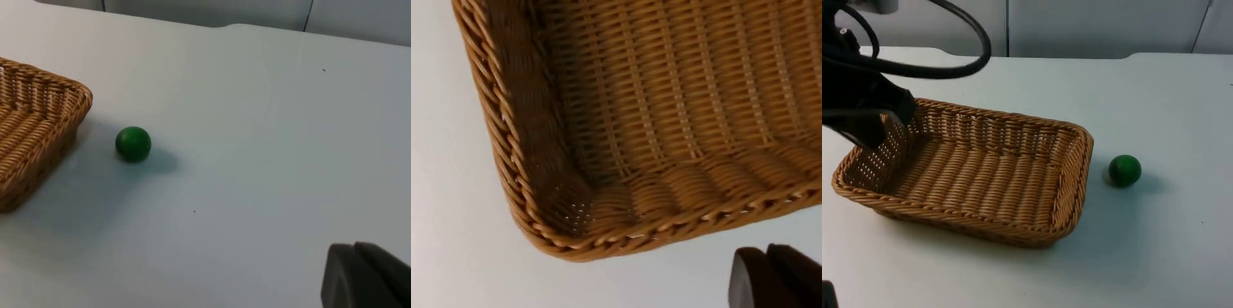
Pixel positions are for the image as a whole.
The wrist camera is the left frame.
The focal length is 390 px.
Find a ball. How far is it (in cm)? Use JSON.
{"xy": [133, 144], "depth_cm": 47.9}
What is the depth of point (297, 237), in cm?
44.6
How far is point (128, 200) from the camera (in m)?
0.464
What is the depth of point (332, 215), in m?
0.470
